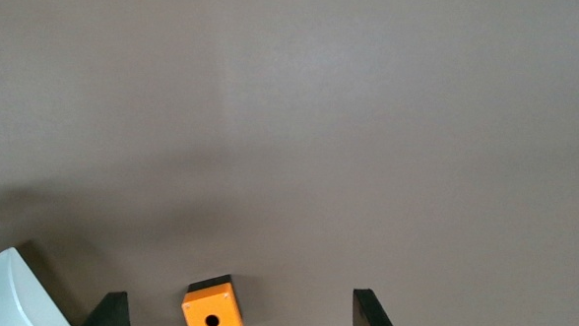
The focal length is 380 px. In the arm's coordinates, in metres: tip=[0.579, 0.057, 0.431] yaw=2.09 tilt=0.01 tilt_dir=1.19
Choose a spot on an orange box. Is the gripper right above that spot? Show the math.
Orange box: pixel (210, 302)
Where the gripper would land: (255, 162)
Error right in the picture ≈ -0.069 m
Error up in the picture ≈ -0.200 m
Picture right, in the arm's axes = (cos(yaw), sin(yaw)) = (cos(2.09), sin(2.09)) = (-0.496, 0.868)
Picture up, in the arm's axes = (-sin(yaw), cos(yaw)) = (-0.868, -0.496)
Move = error right · picture right + error up · picture up = -0.069 · (-0.496, 0.868) + (-0.200) · (-0.868, -0.496) = (0.208, 0.039) m
Target = tip + move = (0.579, 0.057) + (0.208, 0.039) = (0.787, 0.096) m
Distance to move = √(0.208² + 0.039²) = 0.212 m
Lined up (within 0.02 m)? 0.212 ≥ 0.02, so no
